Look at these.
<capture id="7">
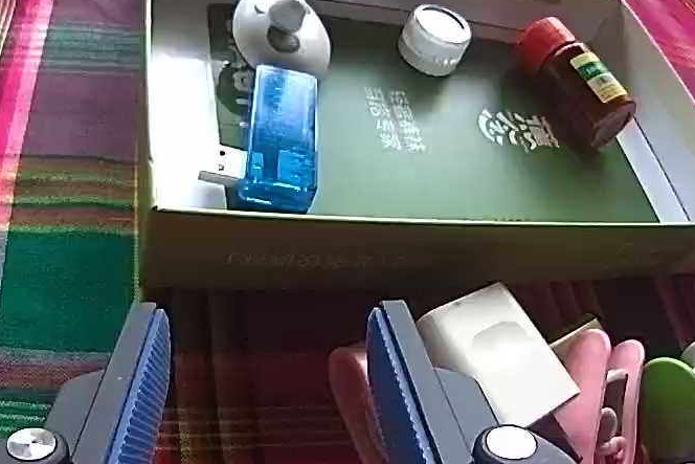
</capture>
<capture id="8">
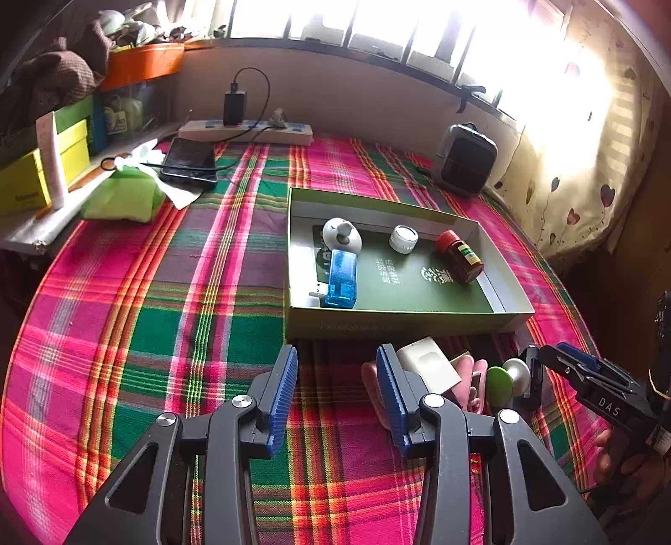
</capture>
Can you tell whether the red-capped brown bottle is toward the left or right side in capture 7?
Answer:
right
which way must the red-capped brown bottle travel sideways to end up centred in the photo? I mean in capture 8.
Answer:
left
